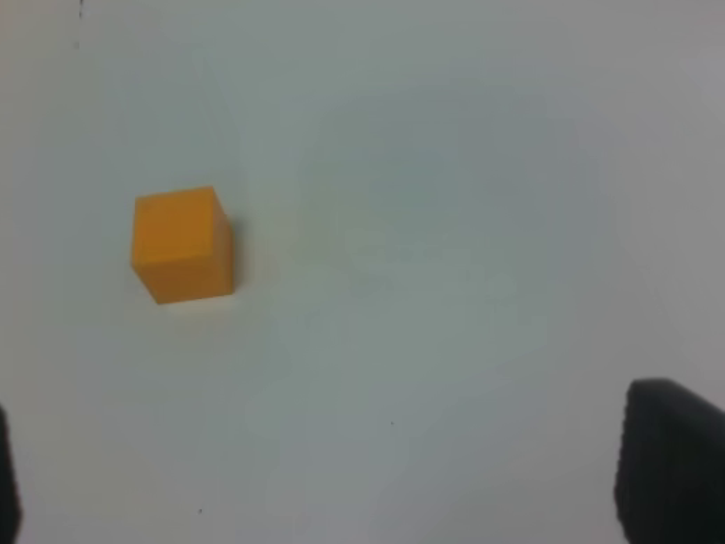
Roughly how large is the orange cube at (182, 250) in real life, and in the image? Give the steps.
True span ≈ 4.8 cm
Endpoints: (175, 190), (189, 299)
Span in pixels = √((189 − 175)² + (299 − 190)²) = 110 px
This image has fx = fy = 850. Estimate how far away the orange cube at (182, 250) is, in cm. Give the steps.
Depth = focal length × true span ÷ span in pixels = 850 × 4.8 ÷ 110 = 37.1 cm
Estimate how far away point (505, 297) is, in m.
0.35
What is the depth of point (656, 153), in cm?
37.9
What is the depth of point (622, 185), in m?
0.37
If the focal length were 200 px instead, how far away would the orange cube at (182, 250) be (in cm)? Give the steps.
Depth = focal length × true span ÷ span in pixels = 200 × 4.8 ÷ 110 = 8.7 cm
